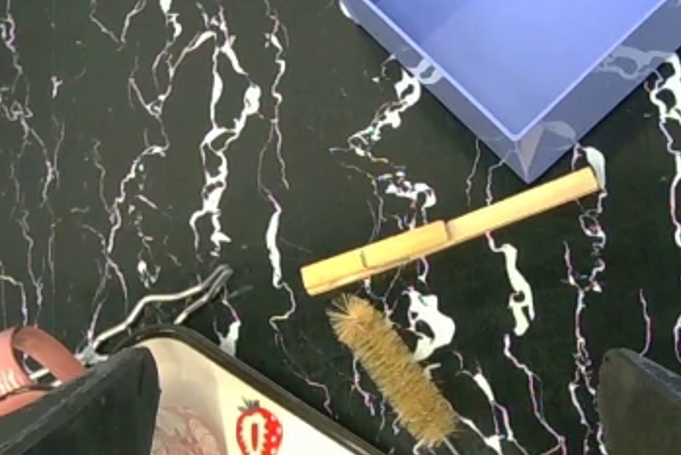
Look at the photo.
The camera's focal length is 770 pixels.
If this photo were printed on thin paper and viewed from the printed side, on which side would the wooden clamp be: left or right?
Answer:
right
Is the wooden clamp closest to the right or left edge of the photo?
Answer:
right
